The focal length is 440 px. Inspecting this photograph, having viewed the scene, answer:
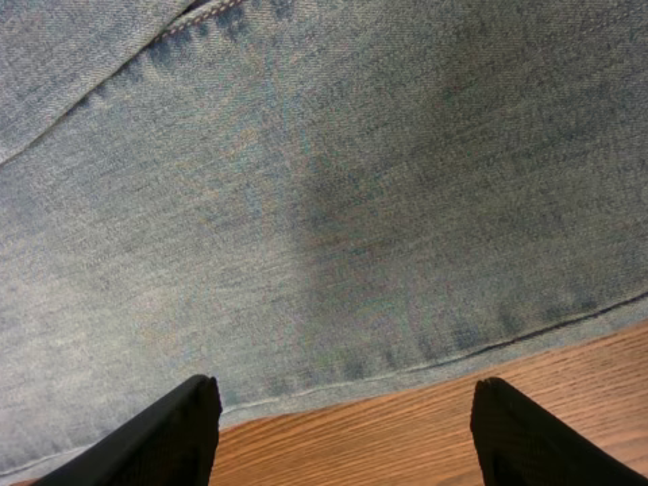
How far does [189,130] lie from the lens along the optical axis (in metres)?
0.145

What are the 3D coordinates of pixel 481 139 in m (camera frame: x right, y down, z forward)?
(0.047, -0.031, 0.129)

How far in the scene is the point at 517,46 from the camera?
0.115 m

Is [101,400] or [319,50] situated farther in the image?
[101,400]

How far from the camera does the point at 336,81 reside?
0.129 metres

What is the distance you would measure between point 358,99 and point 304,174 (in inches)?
1.19

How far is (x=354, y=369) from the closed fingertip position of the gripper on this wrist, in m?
0.089

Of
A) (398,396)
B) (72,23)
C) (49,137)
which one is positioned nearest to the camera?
(72,23)

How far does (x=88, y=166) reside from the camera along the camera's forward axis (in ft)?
0.524

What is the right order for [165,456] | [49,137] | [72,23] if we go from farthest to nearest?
[49,137] → [72,23] → [165,456]

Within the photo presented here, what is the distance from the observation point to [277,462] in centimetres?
22.7

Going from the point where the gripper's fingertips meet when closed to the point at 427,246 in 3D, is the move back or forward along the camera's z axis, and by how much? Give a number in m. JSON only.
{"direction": "forward", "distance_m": 0.054}

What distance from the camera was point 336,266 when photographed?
0.160m

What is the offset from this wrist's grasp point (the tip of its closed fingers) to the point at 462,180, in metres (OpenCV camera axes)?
(0.039, -0.054, 0.041)

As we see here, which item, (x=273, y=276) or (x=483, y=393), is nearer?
(x=483, y=393)

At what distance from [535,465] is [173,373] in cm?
17.4

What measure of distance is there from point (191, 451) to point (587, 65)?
133mm

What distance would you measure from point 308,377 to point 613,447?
0.439 ft

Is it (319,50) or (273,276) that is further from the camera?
(273,276)

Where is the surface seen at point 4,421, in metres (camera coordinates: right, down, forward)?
(-0.179, 0.100, 0.252)

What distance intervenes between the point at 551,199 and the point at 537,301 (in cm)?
3.9

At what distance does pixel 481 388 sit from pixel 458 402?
0.103 meters

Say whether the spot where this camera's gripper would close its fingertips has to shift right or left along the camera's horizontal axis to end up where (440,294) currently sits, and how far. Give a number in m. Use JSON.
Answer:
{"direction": "right", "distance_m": 0.038}

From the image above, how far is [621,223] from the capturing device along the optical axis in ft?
0.434

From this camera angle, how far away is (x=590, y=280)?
0.468ft

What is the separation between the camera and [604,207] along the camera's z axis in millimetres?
131

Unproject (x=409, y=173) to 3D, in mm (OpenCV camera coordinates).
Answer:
(27, -22, 138)
